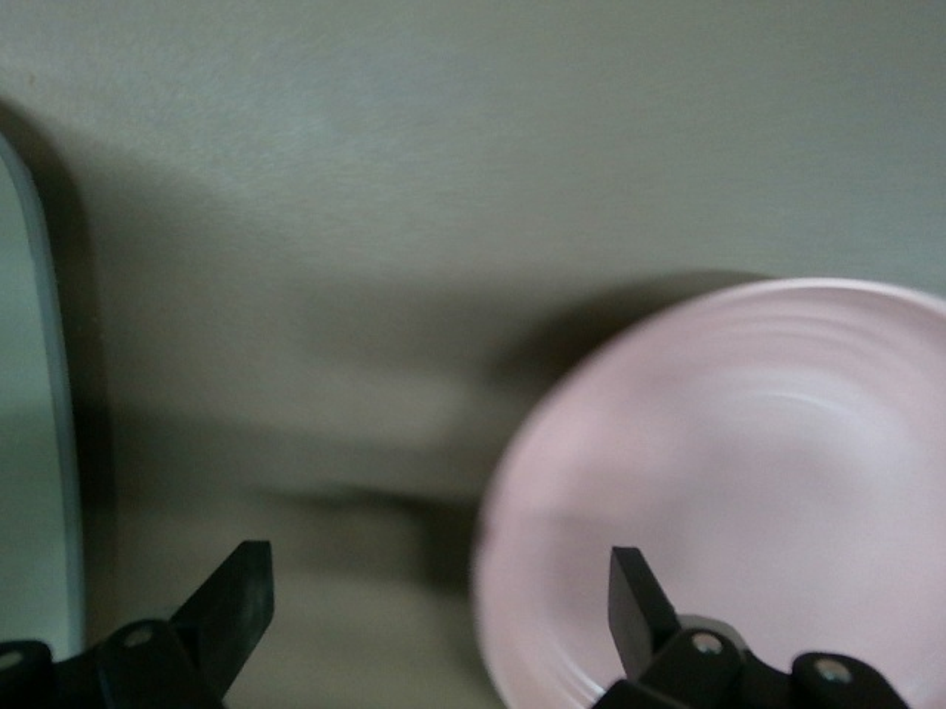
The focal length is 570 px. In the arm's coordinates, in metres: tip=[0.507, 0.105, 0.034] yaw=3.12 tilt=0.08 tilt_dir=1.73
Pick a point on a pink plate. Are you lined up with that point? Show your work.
Pink plate: pixel (754, 439)
Where the gripper would land: (447, 516)
Error right in the image ≈ 0.108 m
Error up in the image ≈ 0.026 m
Image right, in the arm's axes = (cos(yaw), sin(yaw)) = (cos(3.12), sin(3.12)) = (-1.000, 0.022)
Image up, in the arm's axes = (-sin(yaw), cos(yaw)) = (-0.022, -1.000)
Move = error right · image right + error up · image up = 0.108 · (-1.000, 0.022) + 0.026 · (-0.022, -1.000) = (-0.109, -0.024) m
Target = tip + move = (0.507, 0.105) + (-0.109, -0.024) = (0.398, 0.081) m
Length of the move = √((-0.109)² + (-0.024)²) = 0.112 m
Lined up (within 0.02 m)? 0.112 ≥ 0.02, so no
